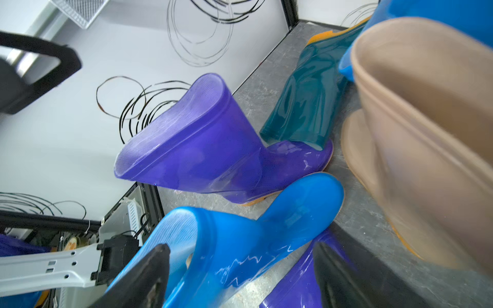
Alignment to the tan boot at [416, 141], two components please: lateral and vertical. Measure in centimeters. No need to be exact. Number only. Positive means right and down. 10, -5
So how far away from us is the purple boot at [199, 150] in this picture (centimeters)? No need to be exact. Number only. 20
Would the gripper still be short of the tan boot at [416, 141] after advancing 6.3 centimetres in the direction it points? no
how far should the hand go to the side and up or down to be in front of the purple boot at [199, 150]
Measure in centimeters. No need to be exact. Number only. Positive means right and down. -5, 0
